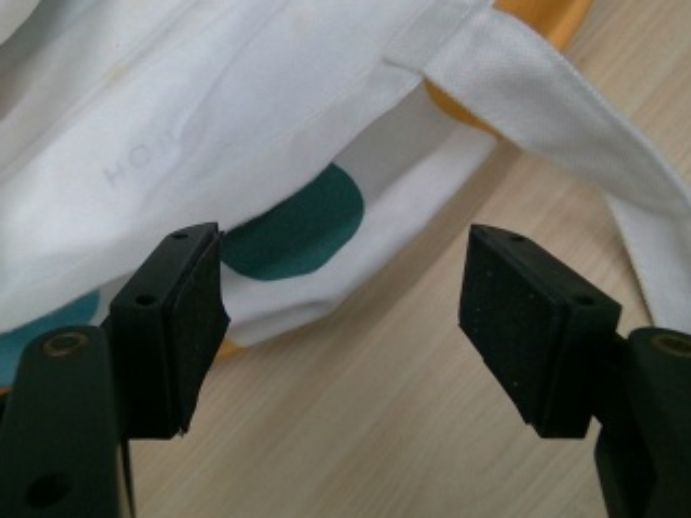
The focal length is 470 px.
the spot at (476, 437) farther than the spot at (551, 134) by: 2.7 cm
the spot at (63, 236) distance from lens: 16.7 cm
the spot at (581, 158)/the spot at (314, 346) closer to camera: The spot at (581, 158)
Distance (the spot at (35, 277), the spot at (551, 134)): 17.4 cm
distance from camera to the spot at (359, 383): 16.5 cm
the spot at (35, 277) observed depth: 15.9 cm
